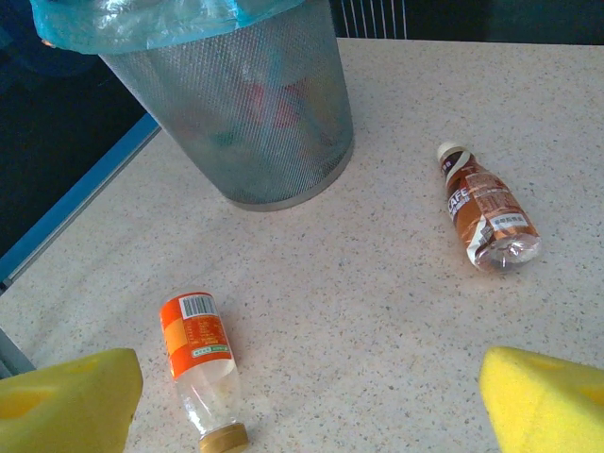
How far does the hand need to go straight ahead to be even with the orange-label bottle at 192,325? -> ~204 mm
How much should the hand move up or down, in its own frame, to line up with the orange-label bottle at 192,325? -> 163 mm down
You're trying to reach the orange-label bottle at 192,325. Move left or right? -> left
